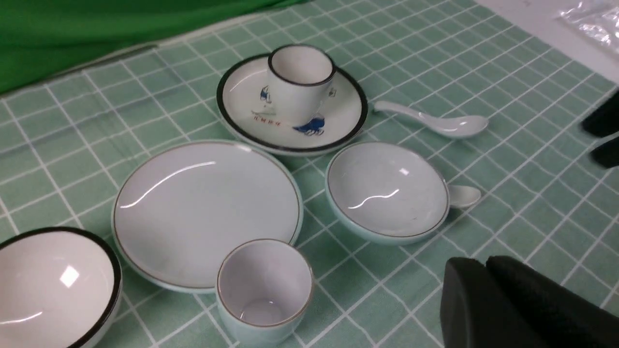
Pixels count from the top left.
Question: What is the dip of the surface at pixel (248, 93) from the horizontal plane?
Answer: 15°

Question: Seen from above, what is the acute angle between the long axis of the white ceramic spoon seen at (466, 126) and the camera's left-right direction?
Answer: 11°

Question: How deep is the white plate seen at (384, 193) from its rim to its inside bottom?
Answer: 38 mm

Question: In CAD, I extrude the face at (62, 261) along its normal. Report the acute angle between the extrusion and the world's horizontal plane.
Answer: 48°

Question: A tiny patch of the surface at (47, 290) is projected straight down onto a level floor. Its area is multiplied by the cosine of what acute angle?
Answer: 17°

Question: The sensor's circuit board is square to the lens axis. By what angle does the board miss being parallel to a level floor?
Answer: 41°

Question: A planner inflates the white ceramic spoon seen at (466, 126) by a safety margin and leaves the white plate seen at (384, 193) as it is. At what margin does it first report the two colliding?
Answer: 96 mm

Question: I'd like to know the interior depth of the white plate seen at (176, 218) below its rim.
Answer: 14 mm

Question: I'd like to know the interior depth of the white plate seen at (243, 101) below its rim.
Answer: 17 mm

